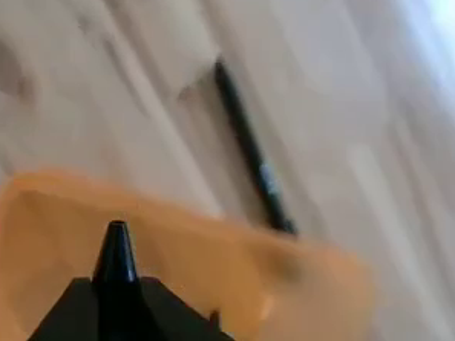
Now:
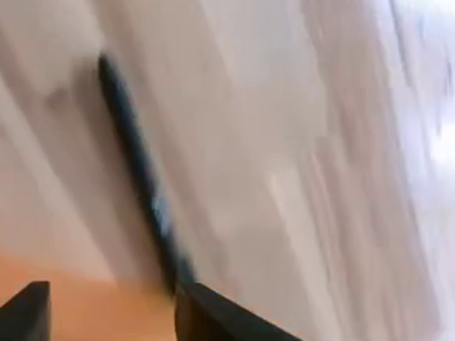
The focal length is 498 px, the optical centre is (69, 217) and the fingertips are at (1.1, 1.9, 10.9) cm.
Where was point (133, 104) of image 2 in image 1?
[241, 99]
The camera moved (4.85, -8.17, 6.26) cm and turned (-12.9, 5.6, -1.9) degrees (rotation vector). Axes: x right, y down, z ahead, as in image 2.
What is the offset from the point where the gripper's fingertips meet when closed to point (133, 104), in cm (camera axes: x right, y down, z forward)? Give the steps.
Match in image 1: (241, 99)
Lens distortion: small
Corrected for the turn = (241, 99) rotated by (12.9, -5.6, 1.9) degrees = (205, -17)
Disparity in y = -17 − 104 = -121 px
Pixels from centre = -17 − 217 = -234 px
Depth = (focal length × move down − pixels from centre × move ahead) ÷ disparity = (498 × (-8.17) − (-234) × 6.26) ÷ (-121) = (-4068.66 − (-1464.84)) ÷ (-121) = -2603.82 ÷ (-121) = 21.5 cm
Right of the camera = (x − centre x) × depth ÷ focal length = (133 − 69) × 21.5 ÷ 498 = 2.8 cm
Down from the camera = (y − centre y) × depth ÷ focal length = (104 − 217) × 21.5 ÷ 498 = -4.9 cm
Offset = (right, down, depth) − fingertips = (2.8, -4.9, 21.5) − (1.1, 1.9, 10.9) = (1.7, -6.8, 10.6) cm
If I closed now, would that point be between the fingertips? no
